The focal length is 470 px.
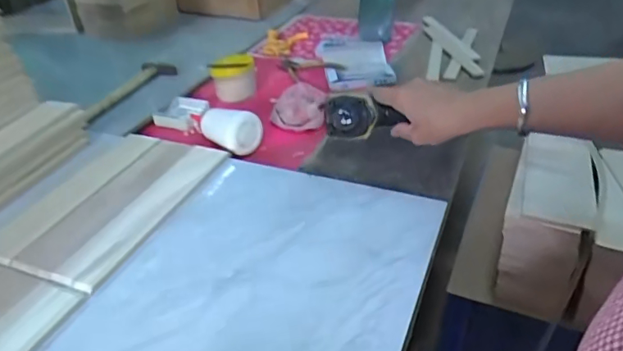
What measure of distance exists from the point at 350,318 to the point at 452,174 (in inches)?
10.50

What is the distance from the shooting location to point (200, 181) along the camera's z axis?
629 millimetres

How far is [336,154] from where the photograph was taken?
0.689 m

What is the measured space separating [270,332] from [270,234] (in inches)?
5.27

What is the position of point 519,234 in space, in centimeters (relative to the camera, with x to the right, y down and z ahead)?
(30.7, 8.8, 69.8)

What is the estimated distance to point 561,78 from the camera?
472 millimetres

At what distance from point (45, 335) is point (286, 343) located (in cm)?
22.7

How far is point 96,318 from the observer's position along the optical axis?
0.453 metres

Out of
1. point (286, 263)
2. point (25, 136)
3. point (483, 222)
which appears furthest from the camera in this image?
point (483, 222)

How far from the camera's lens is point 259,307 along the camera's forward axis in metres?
0.460

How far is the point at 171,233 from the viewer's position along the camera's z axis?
1.793 ft

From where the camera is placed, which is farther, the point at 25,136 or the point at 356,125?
the point at 25,136

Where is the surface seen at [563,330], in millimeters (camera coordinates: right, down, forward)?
(377, 231, 708)

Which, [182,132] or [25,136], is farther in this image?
[182,132]

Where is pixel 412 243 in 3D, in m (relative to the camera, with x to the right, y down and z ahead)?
(0.111, 0.075, 0.520)

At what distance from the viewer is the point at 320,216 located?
1.862 ft

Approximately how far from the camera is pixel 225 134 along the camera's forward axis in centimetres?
71.5

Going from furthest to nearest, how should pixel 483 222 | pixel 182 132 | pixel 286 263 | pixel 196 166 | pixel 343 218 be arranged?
pixel 483 222, pixel 182 132, pixel 196 166, pixel 343 218, pixel 286 263

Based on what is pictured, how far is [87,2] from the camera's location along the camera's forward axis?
3.758ft

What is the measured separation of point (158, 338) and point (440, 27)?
953mm

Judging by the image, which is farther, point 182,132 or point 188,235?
point 182,132

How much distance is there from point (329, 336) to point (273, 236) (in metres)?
0.150

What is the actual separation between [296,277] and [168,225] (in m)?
0.176
